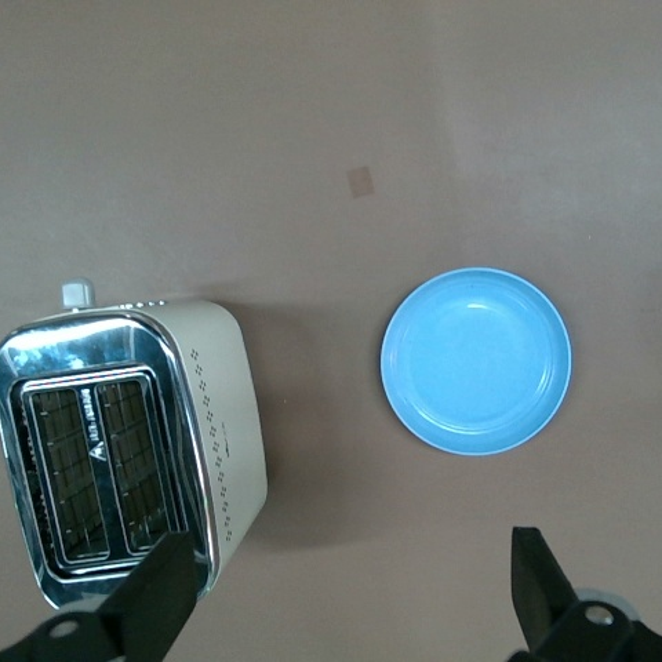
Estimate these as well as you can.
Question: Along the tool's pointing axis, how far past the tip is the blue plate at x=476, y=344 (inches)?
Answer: Close to 16.2 inches.

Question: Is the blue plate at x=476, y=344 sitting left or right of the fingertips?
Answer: The answer is right.

